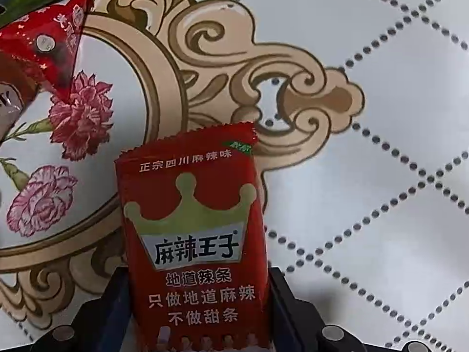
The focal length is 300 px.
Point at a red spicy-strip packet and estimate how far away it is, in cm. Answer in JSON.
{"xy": [199, 266], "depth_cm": 9.5}
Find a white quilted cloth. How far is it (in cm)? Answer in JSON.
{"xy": [418, 109], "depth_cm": 9.4}
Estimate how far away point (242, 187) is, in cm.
9.7
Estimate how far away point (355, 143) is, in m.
0.108
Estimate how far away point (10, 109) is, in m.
0.146
